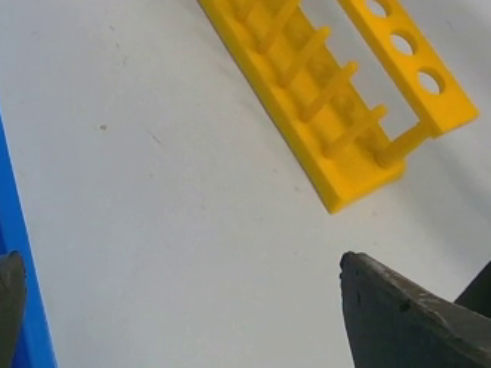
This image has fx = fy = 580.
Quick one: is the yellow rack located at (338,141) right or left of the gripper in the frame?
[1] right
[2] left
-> 1
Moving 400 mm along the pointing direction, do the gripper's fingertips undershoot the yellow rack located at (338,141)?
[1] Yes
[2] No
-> 2
